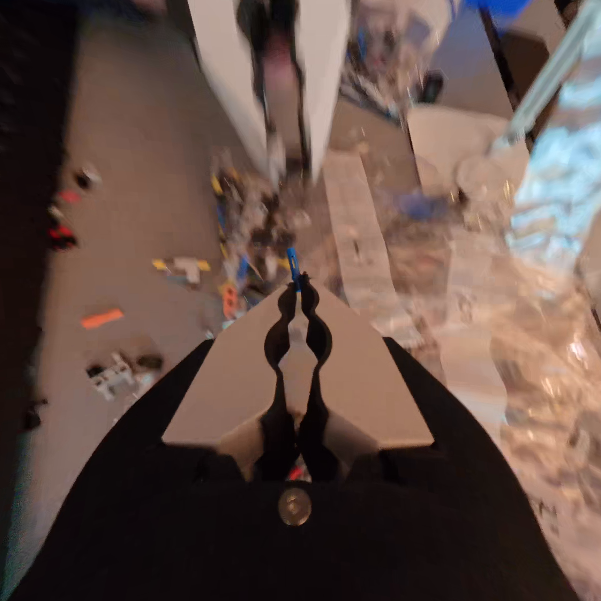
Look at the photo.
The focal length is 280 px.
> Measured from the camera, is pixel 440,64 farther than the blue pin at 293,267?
yes
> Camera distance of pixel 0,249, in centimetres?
17.9
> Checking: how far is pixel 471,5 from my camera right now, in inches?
17.4
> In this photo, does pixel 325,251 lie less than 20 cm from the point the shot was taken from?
no
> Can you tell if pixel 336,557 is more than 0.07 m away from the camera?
no
